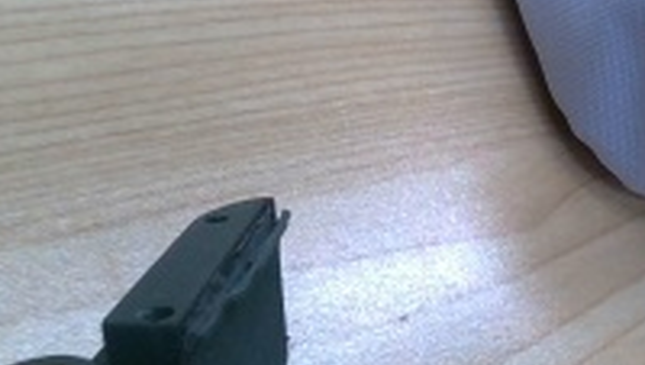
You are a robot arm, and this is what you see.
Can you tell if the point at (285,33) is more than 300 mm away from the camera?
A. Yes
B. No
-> B
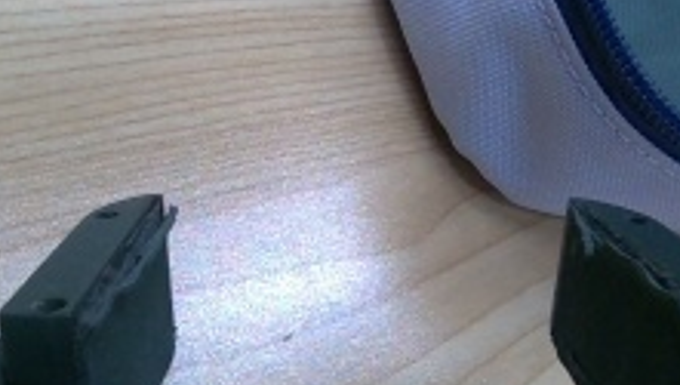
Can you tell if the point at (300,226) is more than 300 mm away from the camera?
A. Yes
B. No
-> B
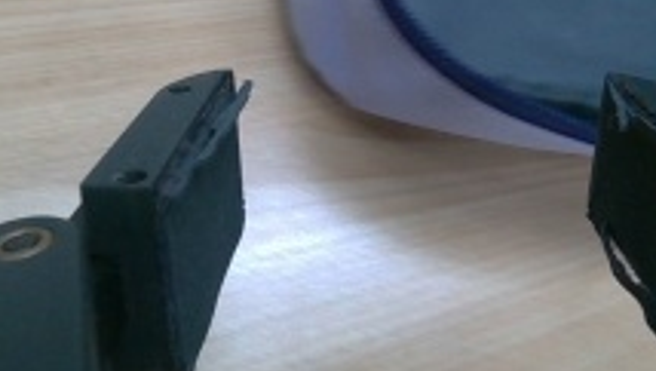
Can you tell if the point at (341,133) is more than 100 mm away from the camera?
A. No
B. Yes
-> B
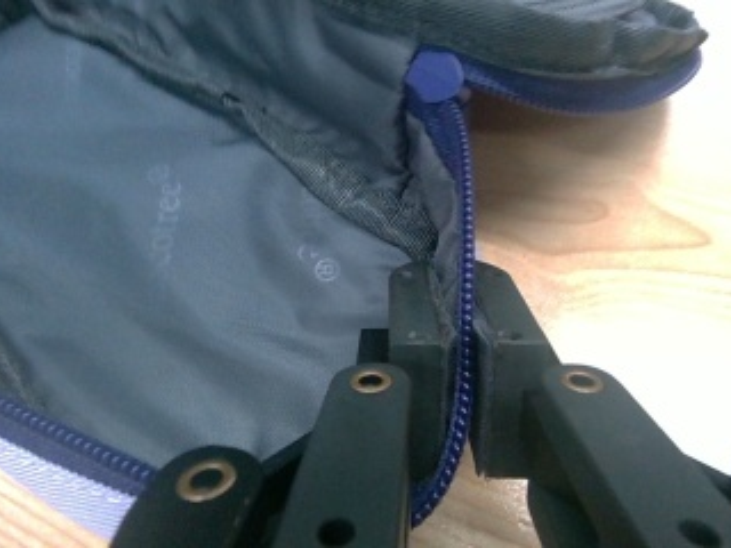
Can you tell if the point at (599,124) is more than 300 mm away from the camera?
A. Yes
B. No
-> B
